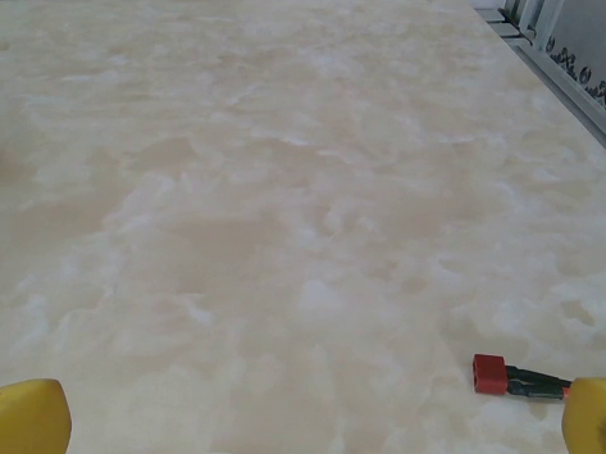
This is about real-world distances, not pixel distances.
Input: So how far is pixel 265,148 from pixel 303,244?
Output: Close to 74 mm.
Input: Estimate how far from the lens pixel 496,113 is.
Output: It's roughly 311 mm from the lens.
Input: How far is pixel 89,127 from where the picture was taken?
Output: That's 287 mm.
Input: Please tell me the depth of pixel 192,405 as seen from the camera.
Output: Roughly 178 mm from the viewpoint.
